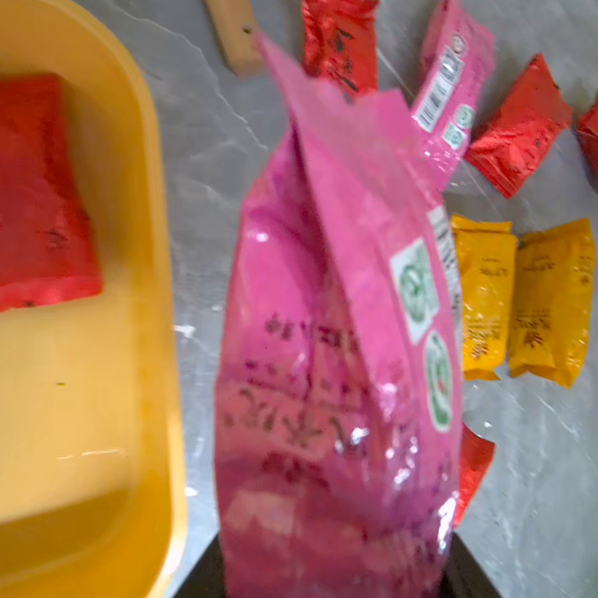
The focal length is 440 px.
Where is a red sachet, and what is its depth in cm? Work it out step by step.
Location: (510, 146)
Endpoints: (486, 178), (556, 84)
Apparent size = √((556 − 486)² + (178 − 84)²) = 117 px
Real size ≈ 8.9 cm
Depth = focal length × real size ÷ apparent size = 440 × 8.9 ÷ 117 = 33.5 cm
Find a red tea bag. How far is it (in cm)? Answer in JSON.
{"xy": [15, 227], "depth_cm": 18.9}
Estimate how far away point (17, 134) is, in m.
0.19
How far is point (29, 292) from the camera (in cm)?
20.0
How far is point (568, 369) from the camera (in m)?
0.32
